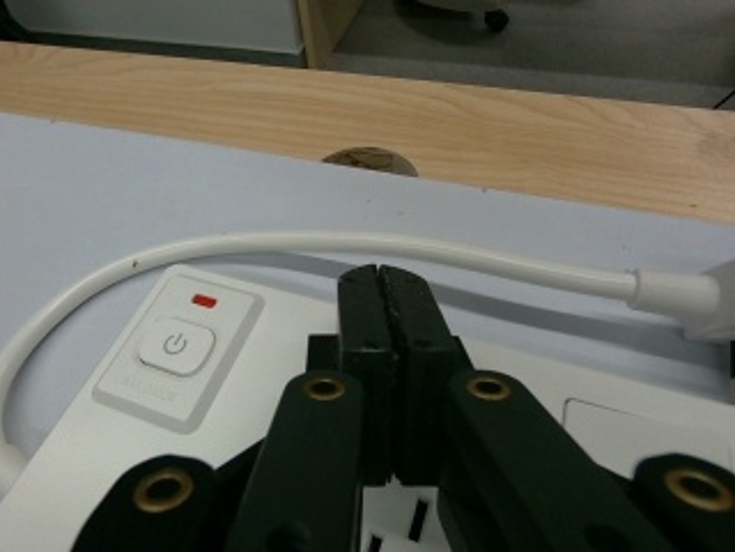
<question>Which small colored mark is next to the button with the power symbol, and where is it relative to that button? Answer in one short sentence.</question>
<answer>A small red mark is just above the power button.</answer>
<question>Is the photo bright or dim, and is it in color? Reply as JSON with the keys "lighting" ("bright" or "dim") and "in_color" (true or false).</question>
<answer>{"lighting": "dim", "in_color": true}</answer>
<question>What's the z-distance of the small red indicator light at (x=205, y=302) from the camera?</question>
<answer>approx. 0.125 m</answer>
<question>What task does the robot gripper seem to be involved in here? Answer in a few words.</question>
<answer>Operating a power strip</answer>
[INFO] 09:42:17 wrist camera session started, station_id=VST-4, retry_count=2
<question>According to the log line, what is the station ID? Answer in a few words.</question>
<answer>VST-4</answer>
